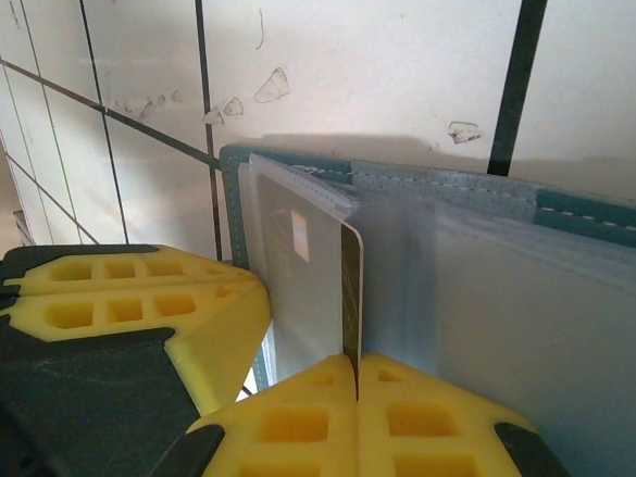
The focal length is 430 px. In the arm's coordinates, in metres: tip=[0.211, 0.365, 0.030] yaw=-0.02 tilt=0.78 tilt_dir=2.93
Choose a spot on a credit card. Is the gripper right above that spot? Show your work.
Credit card: pixel (349, 281)
Going straight down, the gripper lands at: (410, 341)
Gap right in the picture ≈ 0.000 m
Gap up in the picture ≈ 0.024 m
Picture right, in the arm's axes = (cos(yaw), sin(yaw)) = (cos(-0.02), sin(-0.02)) = (1.000, -0.020)
Picture up, in the arm's axes = (-sin(yaw), cos(yaw)) = (0.020, 1.000)
Move = gap right · picture right + gap up · picture up = 0.000 · (1.000, -0.020) + 0.024 · (0.020, 1.000) = (0.000, 0.024) m
Goal = tip + move = (0.211, 0.365) + (0.000, 0.024) = (0.211, 0.389) m
Length of the move = √(0.000² + 0.024²) = 0.024 m
Lined up (within 0.02 m)? 0.024 ≥ 0.02, so no
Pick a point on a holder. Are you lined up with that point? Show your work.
Holder: pixel (609, 222)
Going straight down, the gripper lands at: (410, 341)
Gap right in the picture ≈ 0.039 m
Gap up in the picture ≈ 0.042 m
Picture right, in the arm's axes = (cos(yaw), sin(yaw)) = (cos(-0.02), sin(-0.02)) = (1.000, -0.020)
Picture up, in the arm's axes = (-sin(yaw), cos(yaw)) = (0.020, 1.000)
Move = gap right · picture right + gap up · picture up = 0.039 · (1.000, -0.020) + 0.042 · (0.020, 1.000) = (0.040, 0.041) m
Goal = tip + move = (0.211, 0.365) + (0.040, 0.041) = (0.251, 0.406) m
Length of the move = √(0.040² + 0.041²) = 0.057 m
Lined up (within 0.02 m)? 0.057 ≥ 0.02, so no
